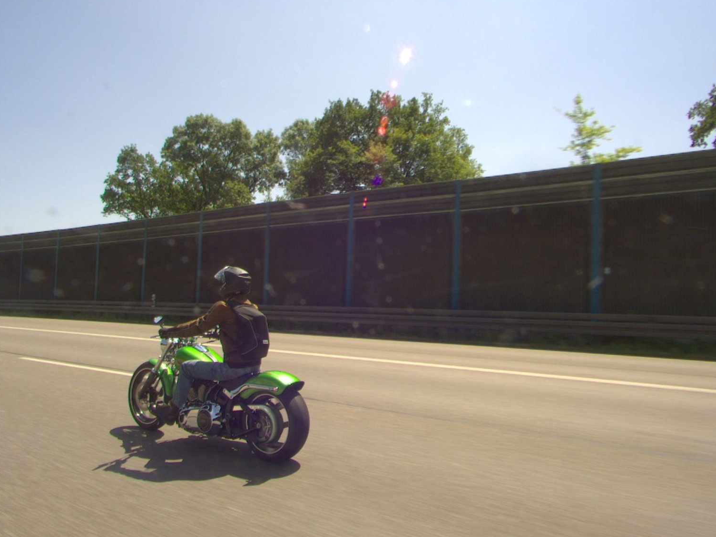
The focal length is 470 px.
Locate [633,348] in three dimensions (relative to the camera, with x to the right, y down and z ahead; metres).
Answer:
(6.67, 1.87, 11.53)

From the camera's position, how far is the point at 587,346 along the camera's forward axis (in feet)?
40.4

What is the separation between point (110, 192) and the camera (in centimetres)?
5076

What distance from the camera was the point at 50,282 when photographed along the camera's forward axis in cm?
2726

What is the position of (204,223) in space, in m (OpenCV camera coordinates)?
(-7.11, -1.98, 21.35)

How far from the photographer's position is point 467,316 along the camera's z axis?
13819mm

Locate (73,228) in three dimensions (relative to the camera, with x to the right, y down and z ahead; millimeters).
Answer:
(-16542, -2238, 26621)

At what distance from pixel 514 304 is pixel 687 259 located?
4385mm

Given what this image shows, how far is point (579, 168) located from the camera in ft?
45.3

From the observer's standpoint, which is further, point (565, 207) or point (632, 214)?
point (565, 207)

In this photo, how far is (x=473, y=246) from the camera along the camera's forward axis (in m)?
15.1

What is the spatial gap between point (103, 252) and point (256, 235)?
10.9 metres

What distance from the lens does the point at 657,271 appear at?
1261 centimetres

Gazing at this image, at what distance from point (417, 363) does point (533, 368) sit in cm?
217

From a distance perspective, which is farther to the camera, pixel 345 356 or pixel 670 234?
pixel 670 234

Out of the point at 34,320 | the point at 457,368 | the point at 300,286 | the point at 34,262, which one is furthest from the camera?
the point at 34,262

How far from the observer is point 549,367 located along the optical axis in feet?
30.3

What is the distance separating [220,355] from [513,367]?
21.6 ft

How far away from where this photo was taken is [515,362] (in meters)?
9.79

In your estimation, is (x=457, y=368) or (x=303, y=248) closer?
(x=457, y=368)

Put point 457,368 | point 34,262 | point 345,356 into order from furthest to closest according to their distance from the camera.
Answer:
1. point 34,262
2. point 345,356
3. point 457,368

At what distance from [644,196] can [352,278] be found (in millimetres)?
9308

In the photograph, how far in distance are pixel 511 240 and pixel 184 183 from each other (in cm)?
5265
